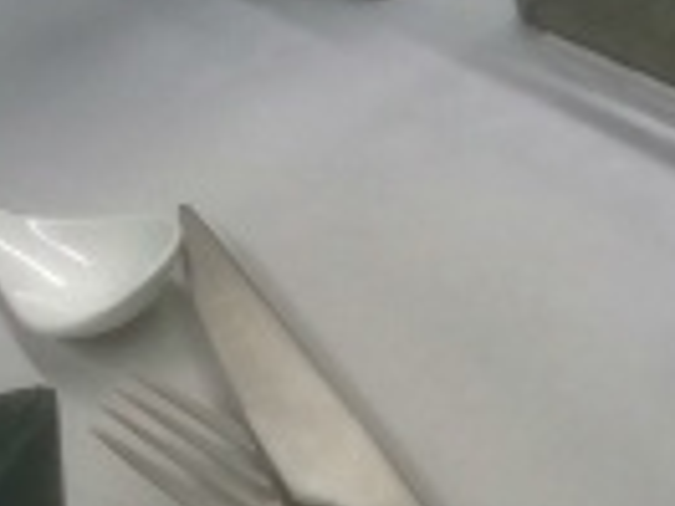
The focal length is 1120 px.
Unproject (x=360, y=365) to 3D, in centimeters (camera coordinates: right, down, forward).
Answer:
(0.5, 2.6, 25.1)

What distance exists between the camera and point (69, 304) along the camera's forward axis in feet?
0.925

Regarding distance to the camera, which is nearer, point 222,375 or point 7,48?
point 222,375

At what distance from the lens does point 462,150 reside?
30.0cm

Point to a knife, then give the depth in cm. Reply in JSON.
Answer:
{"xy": [314, 442], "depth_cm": 23.0}

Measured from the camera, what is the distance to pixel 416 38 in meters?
0.345

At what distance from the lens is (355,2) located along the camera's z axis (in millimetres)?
369

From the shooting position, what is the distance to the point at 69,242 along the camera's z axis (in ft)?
0.974

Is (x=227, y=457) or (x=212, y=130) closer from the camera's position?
(x=227, y=457)

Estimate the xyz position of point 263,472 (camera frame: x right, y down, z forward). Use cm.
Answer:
(-1.6, 4.7, 23.3)

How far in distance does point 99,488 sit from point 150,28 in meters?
0.193

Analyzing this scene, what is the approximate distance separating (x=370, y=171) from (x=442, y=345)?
0.227 ft

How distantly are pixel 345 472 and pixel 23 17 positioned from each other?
255 millimetres

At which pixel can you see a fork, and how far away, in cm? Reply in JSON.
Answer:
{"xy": [201, 472], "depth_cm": 23.5}

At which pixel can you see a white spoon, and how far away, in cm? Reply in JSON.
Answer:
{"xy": [28, 247], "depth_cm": 30.1}

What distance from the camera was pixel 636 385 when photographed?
0.755 ft

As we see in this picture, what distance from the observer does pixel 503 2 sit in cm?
35.0

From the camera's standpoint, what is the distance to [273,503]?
0.226 metres

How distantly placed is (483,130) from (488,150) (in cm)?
1.0

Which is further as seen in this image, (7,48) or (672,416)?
(7,48)
